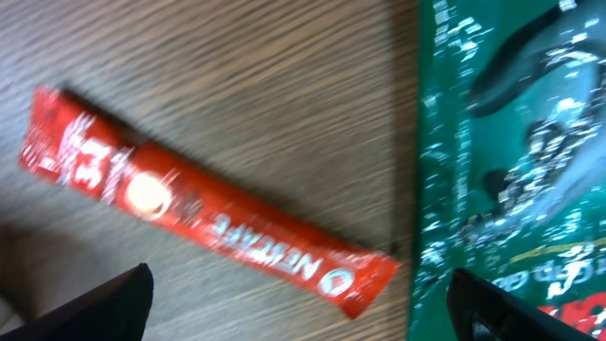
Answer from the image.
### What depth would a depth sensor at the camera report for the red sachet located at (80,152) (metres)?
0.113

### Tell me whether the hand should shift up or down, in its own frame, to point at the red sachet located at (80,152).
up

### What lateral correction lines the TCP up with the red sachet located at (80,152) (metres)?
0.081 left

